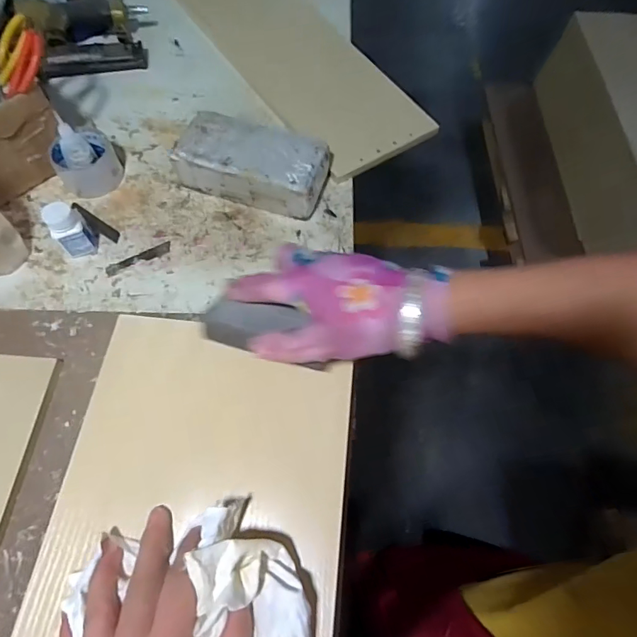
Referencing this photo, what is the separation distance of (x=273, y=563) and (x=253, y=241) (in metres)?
0.440

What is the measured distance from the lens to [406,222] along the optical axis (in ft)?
5.732

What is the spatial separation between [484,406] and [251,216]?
0.908 m

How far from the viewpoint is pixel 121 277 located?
0.594 m

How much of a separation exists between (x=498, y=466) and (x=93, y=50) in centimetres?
133.1

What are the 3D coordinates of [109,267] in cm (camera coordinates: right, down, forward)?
(-28.7, -7.1, 60.2)

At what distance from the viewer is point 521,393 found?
3.752 feet

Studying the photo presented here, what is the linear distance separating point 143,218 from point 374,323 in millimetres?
482

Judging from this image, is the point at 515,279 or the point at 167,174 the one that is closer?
the point at 167,174

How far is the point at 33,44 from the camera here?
55.2 cm

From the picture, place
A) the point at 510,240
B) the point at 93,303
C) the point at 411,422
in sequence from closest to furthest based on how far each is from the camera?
the point at 93,303, the point at 411,422, the point at 510,240

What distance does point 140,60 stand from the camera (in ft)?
2.523

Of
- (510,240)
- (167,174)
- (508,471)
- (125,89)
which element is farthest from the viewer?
(510,240)

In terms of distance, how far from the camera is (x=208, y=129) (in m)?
0.625

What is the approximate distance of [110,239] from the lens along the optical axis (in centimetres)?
62.1

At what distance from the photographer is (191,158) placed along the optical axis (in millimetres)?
607

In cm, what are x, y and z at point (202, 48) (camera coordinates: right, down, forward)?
(-21.6, -50.2, 81.4)

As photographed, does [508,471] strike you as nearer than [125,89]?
No

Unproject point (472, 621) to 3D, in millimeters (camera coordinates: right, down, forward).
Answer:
(85, 167, 241)

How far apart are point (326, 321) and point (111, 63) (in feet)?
2.435

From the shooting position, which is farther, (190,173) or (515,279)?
(515,279)

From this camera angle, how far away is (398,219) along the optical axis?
1.754 m

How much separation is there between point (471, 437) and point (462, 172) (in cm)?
103.7
